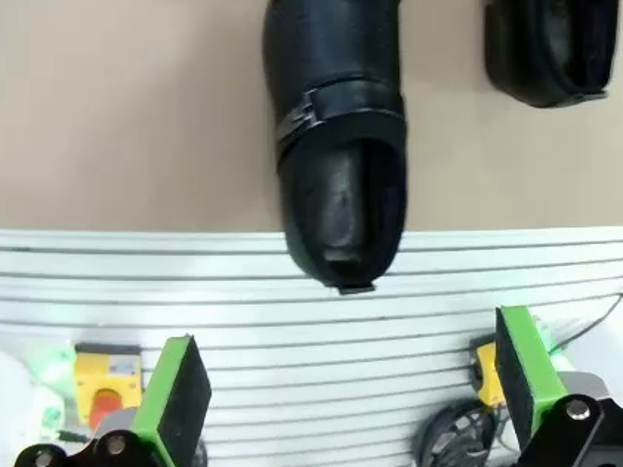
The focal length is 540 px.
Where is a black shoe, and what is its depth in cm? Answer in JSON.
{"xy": [332, 25], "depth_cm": 31.9}
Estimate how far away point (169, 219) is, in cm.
38.6
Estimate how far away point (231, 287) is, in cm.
56.8
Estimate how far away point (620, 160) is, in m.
0.491
